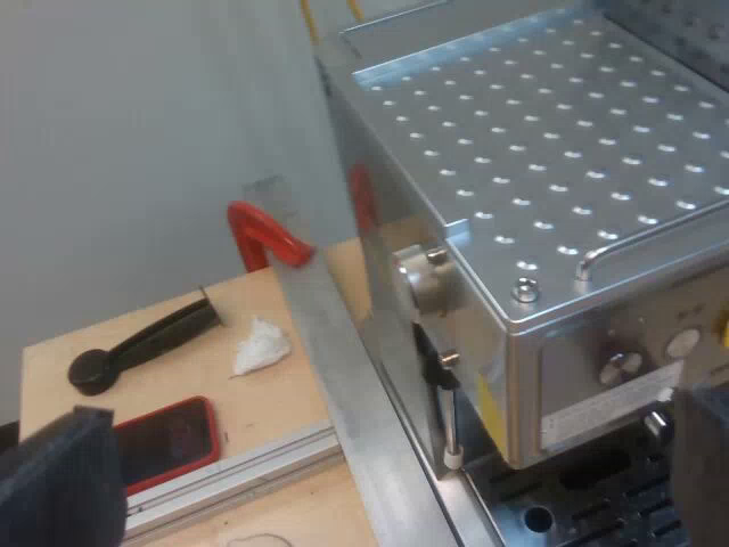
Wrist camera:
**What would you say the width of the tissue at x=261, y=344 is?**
around 0.048 metres

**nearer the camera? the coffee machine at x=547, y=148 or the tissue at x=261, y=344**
the coffee machine

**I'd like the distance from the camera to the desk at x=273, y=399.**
around 0.647 metres

